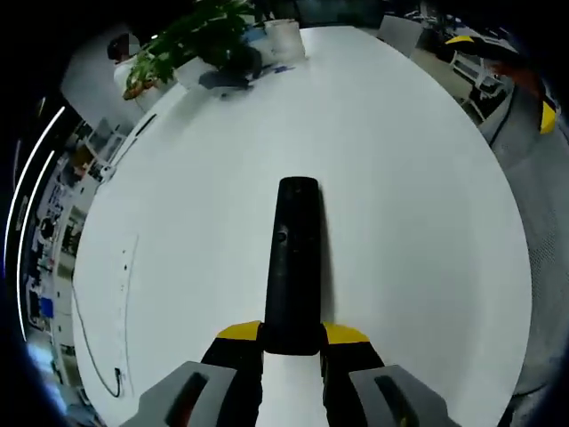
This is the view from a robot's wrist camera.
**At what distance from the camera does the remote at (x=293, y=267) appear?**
About 0.123 m from the camera.

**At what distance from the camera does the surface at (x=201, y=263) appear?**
About 0.183 m from the camera.

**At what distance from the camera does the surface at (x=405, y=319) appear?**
About 0.123 m from the camera.

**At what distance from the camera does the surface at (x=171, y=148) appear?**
About 0.300 m from the camera.

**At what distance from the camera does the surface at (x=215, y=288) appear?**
About 0.169 m from the camera.

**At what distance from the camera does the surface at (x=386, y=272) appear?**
About 0.142 m from the camera.

